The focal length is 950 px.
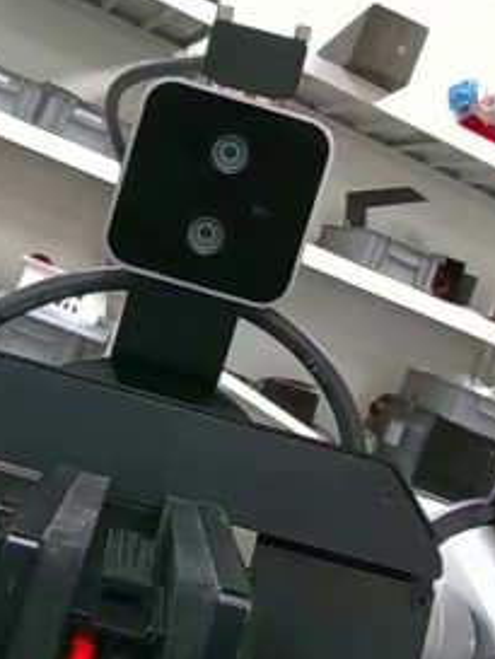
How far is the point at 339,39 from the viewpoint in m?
2.67

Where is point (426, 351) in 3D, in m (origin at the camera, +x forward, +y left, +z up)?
(3.235, -0.605, -0.070)

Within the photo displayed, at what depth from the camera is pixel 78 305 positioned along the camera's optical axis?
2.51m

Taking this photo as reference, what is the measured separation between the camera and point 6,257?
2703mm

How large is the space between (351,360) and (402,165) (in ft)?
2.24

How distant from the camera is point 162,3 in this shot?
251.8 cm

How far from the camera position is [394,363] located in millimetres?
3200

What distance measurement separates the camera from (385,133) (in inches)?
118.19

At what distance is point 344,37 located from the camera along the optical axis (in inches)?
103.89

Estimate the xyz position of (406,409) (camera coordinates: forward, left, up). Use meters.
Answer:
(3.008, -0.500, -0.246)

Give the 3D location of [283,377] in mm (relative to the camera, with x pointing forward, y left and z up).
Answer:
(3126, -118, -153)

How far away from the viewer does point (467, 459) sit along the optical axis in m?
2.86

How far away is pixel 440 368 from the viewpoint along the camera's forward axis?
325.4 cm
